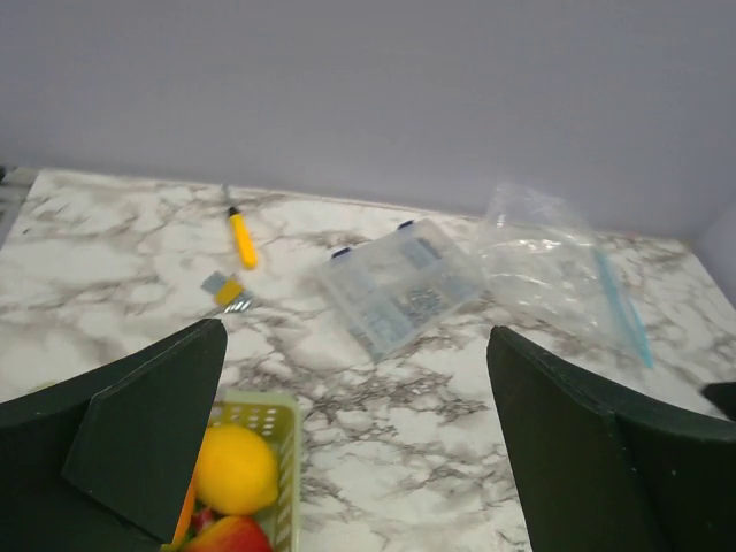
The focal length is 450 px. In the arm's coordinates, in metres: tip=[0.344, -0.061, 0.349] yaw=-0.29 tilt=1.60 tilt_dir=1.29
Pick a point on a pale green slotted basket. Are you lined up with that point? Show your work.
Pale green slotted basket: pixel (271, 409)
Spot straight below the gripper: (263, 545)
Error right in the picture ≈ -0.013 m
Error up in the picture ≈ 0.090 m
Picture right, in the arm's axes = (cos(yaw), sin(yaw)) = (cos(-0.29), sin(-0.29)) = (0.958, -0.286)
Picture up, in the arm's axes = (-sin(yaw), cos(yaw)) = (0.286, 0.958)
Move = error right * picture right + error up * picture up = -0.013 * (0.958, -0.286) + 0.090 * (0.286, 0.958) = (0.013, 0.090) m
Target = tip + move = (0.344, -0.061) + (0.013, 0.090) = (0.357, 0.029) m
Length of the move = sqrt(0.013^2 + 0.090^2) = 0.091 m
Lined up (within 0.02 m)? 0.091 >= 0.02, so no
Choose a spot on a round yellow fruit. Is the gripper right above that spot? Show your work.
Round yellow fruit: pixel (236, 469)
Spot straight below the gripper: (263, 545)
Error right in the picture ≈ -0.033 m
Error up in the picture ≈ 0.040 m
Picture right, in the arm's axes = (cos(yaw), sin(yaw)) = (cos(-0.29), sin(-0.29)) = (0.958, -0.286)
Picture up, in the arm's axes = (-sin(yaw), cos(yaw)) = (0.286, 0.958)
Move = error right * picture right + error up * picture up = -0.033 * (0.958, -0.286) + 0.040 * (0.286, 0.958) = (-0.020, 0.048) m
Target = tip + move = (0.344, -0.061) + (-0.020, 0.048) = (0.324, -0.013) m
Length of the move = sqrt((-0.020)^2 + 0.048^2) = 0.052 m
Lined up (within 0.02 m)? 0.052 >= 0.02, so no
